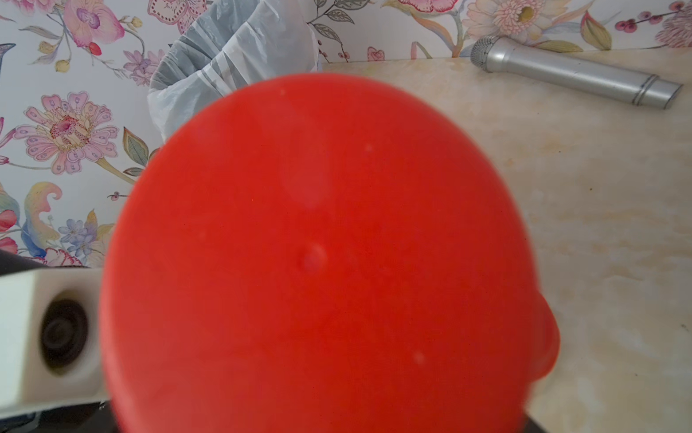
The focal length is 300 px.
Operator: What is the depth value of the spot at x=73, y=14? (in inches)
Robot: Depth: 18.1 in.
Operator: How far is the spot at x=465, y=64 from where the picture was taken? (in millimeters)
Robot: Roughly 523 mm from the viewpoint.
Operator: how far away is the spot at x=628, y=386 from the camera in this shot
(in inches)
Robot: Roughly 11.0 in from the viewpoint.
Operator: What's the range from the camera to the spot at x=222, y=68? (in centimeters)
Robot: 32.3 cm.
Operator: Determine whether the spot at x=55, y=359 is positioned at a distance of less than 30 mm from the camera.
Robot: No.
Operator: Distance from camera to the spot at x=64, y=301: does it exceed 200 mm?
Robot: No.
